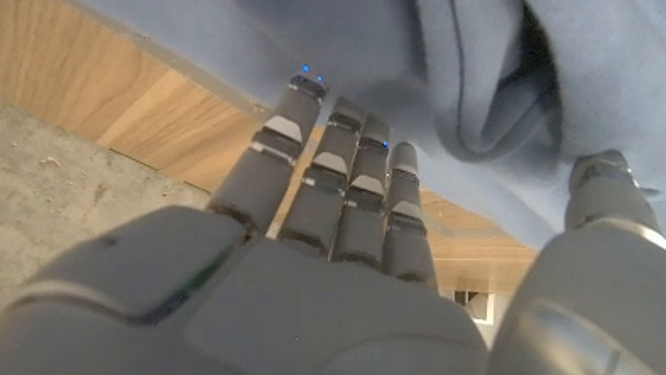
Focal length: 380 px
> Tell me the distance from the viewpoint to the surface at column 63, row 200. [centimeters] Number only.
36.8
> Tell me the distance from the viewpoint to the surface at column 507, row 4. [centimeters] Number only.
8.7
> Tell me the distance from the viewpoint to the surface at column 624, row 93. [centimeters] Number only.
9.4
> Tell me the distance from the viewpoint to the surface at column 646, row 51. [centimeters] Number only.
9.0
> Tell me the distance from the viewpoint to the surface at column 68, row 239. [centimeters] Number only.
36.7
